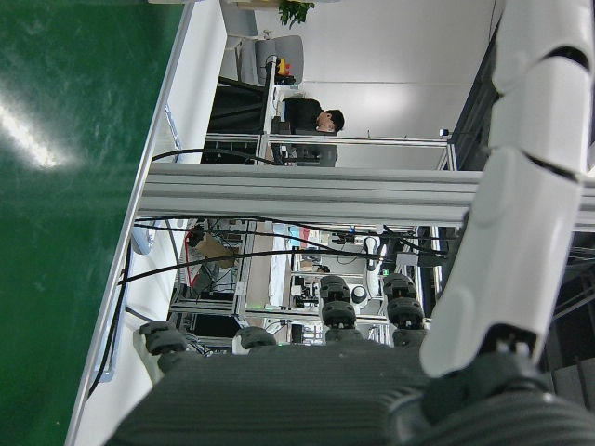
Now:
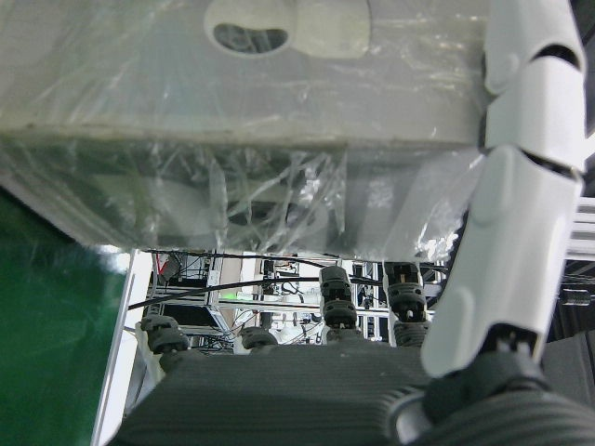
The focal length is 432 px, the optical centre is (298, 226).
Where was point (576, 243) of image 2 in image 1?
hidden
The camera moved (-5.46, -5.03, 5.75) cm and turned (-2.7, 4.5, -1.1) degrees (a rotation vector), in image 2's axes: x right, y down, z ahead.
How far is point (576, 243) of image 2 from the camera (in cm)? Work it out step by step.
Same point in image 1: hidden, so can't triangulate
Estimated depth ~ 43.3 cm
